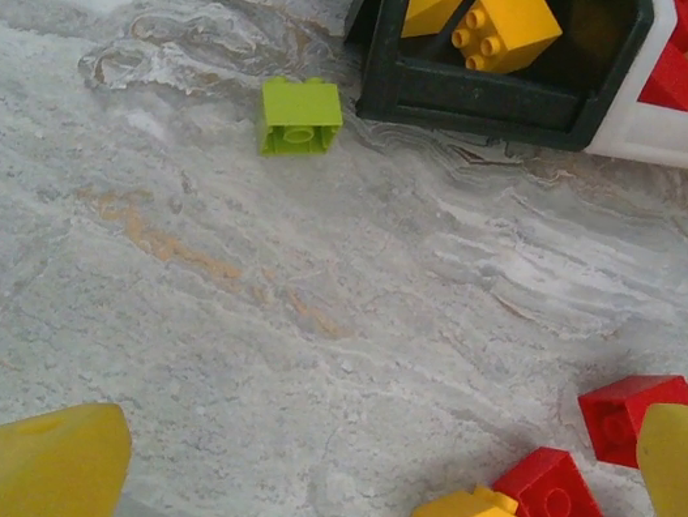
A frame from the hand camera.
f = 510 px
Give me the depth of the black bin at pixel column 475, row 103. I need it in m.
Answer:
0.226
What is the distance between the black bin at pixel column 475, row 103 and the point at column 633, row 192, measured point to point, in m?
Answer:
0.129
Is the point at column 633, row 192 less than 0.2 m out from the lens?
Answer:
no
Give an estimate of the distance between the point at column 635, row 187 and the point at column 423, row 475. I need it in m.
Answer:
0.204
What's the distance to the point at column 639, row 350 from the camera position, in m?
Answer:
0.265
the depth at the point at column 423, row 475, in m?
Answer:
0.221
